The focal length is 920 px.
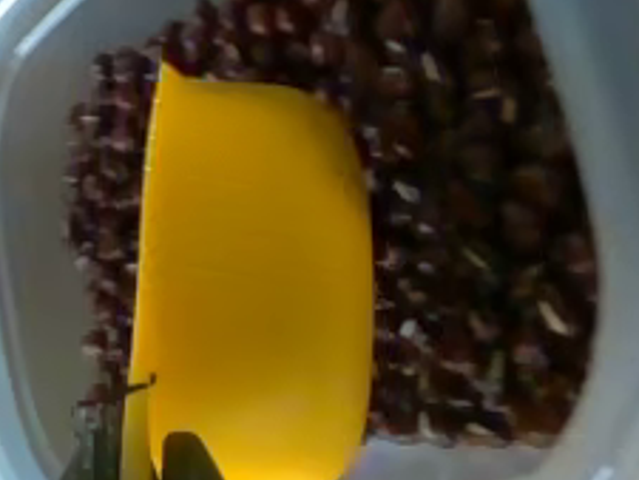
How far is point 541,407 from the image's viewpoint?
0.452 feet

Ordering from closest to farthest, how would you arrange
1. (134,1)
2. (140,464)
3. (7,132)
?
(140,464) < (134,1) < (7,132)

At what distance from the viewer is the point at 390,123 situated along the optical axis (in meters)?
0.157

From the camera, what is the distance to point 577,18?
3.90 inches

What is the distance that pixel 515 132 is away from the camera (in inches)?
5.62

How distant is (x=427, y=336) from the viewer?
157 mm

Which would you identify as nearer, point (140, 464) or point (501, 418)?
point (140, 464)

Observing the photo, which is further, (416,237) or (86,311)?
(86,311)

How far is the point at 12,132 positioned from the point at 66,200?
0.021 m

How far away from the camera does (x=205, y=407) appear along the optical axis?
0.378 feet

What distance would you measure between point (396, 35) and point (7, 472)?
12.0 cm

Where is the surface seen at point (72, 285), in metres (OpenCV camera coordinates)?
(-0.059, 0.011, 0.214)

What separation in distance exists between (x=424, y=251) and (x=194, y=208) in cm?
4.7

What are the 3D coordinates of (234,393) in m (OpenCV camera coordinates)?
(-0.011, 0.019, 0.117)

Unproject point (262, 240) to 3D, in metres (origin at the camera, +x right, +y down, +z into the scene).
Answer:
(-0.008, 0.000, 0.125)

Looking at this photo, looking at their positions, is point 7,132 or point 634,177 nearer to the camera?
point 634,177

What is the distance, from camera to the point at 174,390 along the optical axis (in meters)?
0.114

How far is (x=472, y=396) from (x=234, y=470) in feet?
0.152

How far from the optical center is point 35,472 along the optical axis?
19.2cm

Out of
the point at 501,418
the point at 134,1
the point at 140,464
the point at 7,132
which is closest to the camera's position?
the point at 140,464

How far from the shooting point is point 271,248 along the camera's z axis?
4.92 inches

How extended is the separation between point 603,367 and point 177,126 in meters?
0.062
